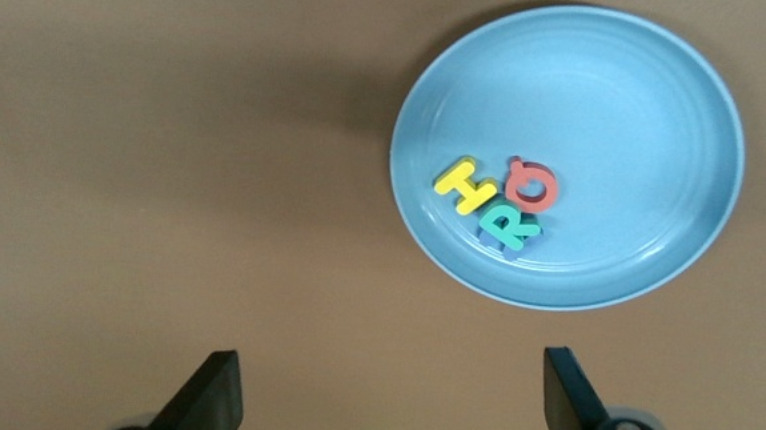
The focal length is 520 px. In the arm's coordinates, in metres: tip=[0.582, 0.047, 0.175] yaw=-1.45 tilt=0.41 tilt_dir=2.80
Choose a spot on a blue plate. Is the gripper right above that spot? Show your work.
Blue plate: pixel (589, 92)
Spot straight below the gripper: (461, 135)
Gap right in the picture ≈ 0.071 m
Gap up in the picture ≈ 0.032 m
Picture right, in the arm's axes = (cos(yaw), sin(yaw)) = (cos(-1.45), sin(-1.45)) = (0.121, -0.993)
Picture up, in the arm's axes = (-sin(yaw), cos(yaw)) = (0.993, 0.121)
Move = gap right * picture right + gap up * picture up = 0.071 * (0.121, -0.993) + 0.032 * (0.993, 0.121) = (0.040, -0.067) m
Target = tip + move = (0.582, 0.047) + (0.040, -0.067) = (0.622, -0.020) m
Distance to move = sqrt(0.040^2 + (-0.067)^2) = 0.078 m
Lined up (within 0.02 m)? 0.078 >= 0.02, so no
